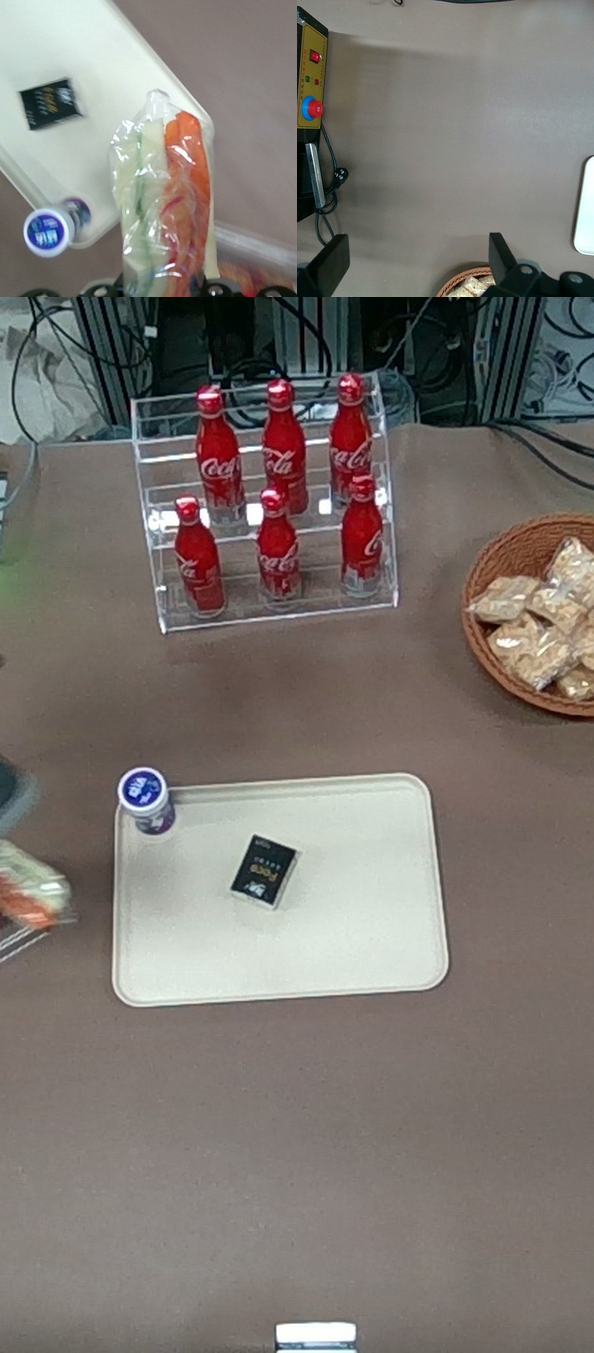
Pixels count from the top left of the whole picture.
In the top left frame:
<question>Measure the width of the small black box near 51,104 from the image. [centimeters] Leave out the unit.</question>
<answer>6.9</answer>
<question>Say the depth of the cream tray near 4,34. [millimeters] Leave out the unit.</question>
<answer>465</answer>
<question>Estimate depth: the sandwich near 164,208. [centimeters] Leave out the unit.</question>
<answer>13.7</answer>
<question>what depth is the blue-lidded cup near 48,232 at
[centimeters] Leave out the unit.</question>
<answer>38.8</answer>
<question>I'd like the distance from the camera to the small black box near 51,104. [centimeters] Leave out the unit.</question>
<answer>44.1</answer>
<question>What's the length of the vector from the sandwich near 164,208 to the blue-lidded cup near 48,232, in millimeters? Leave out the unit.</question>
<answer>304</answer>
